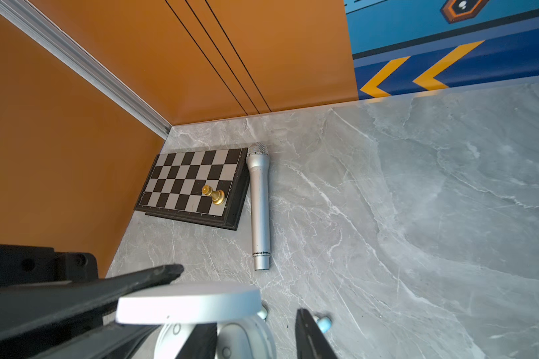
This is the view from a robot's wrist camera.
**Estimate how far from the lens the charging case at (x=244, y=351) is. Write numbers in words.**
Nine centimetres.

